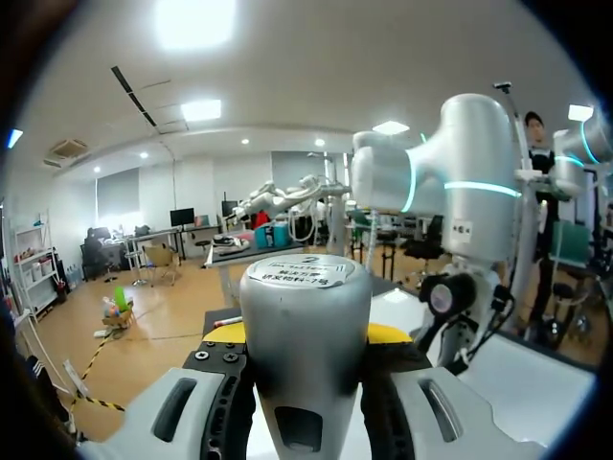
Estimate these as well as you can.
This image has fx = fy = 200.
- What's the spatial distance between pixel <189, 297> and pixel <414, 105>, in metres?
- It's about 4.488 m.
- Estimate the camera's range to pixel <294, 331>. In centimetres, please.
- Around 6.8 cm.
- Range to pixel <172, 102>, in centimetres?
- Its depth is about 174.4 cm.
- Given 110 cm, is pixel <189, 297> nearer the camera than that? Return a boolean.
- false
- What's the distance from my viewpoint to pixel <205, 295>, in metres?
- Somewhere near 2.383 m.
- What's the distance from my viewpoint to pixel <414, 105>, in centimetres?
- Approximately 251.8 cm.
